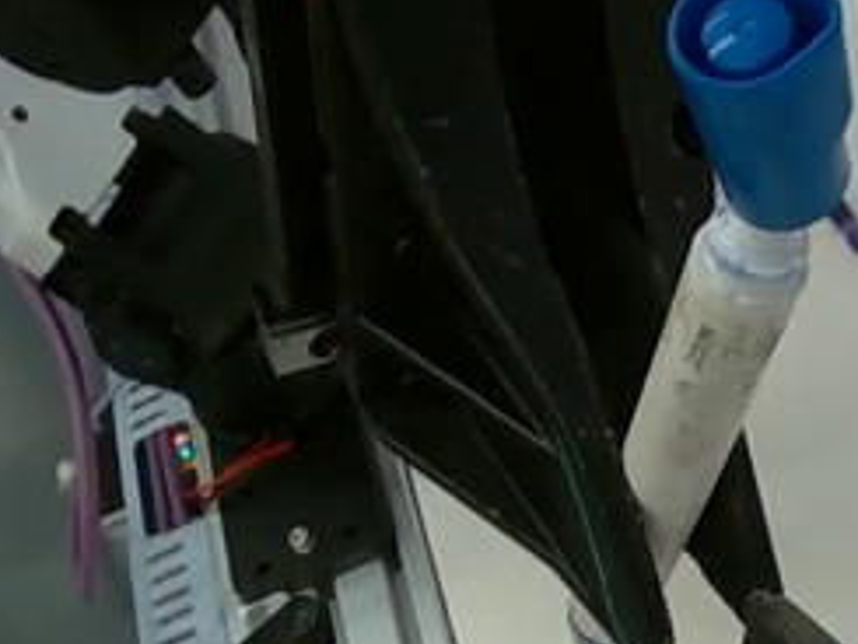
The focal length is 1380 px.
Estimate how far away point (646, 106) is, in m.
0.212
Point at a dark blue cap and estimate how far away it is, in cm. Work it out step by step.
Location: (758, 40)
Edges: (687, 104), (850, 85)
Size in pixels = √((850 − 687)² + (104 − 85)²) = 164 px
Real size ≈ 1.6 cm
Depth = focal length × real size ÷ size in pixels = 1380 × 1.6 ÷ 164 = 13.5 cm
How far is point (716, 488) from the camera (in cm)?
21.2
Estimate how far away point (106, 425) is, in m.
0.637
